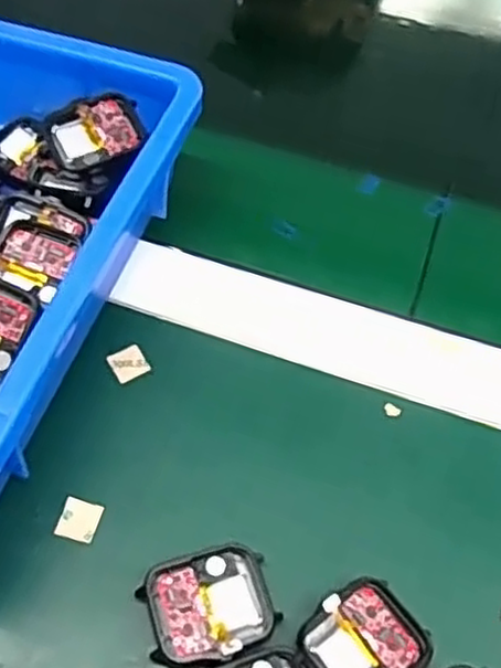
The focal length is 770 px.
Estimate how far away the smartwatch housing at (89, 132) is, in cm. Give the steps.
Edges: (49, 149), (137, 114)
Physical size: about 4.4 cm
Size in the image = sqrt((137 - 49)^2 + (149 - 114)^2) = 95 px
Distance = focal length * physical size / size in the image = 770 * 4.4 / 95 = 35.7 cm
